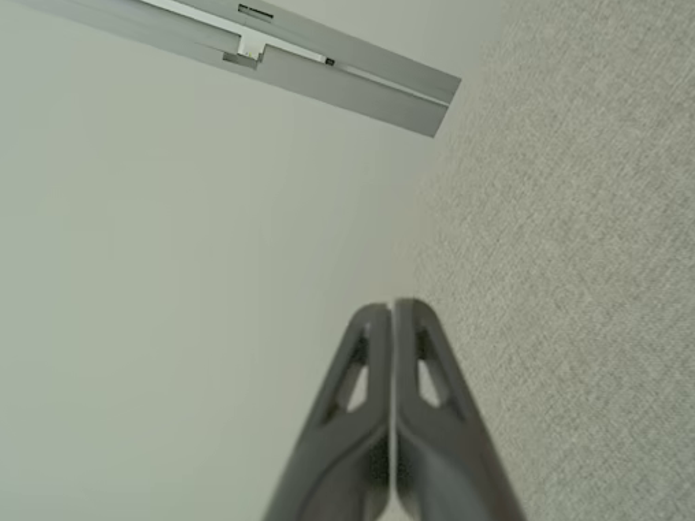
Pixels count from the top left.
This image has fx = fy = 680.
[request] Give me the range from the camera to point <474, 282>. No need to be exact.
[reply] Around 12 inches.
[request] Quick one: depth of point <687, 338>? No need to be exact.
[reply] Roughly 7 inches from the viewpoint.
[request] How far is point <241, 360> from me, looking through this camera? No need to be exact.
[reply] I'd estimate 38 inches.
[request] Range to point <164, 44>? No need to be exact.
[reply] It's 28 inches away.
[request] Who's farther from the camera here, point <438, 66> or point <614, 397>?
[reply] point <438, 66>
[request] Estimate how far from the lens point <635, 475> is. No need to be exact.
[reply] It's 8 inches away.
[request] Estimate how far point <474, 282> lies from point <635, 475> in the physical scene. No need to be exact.
[reply] I'd say 5 inches.
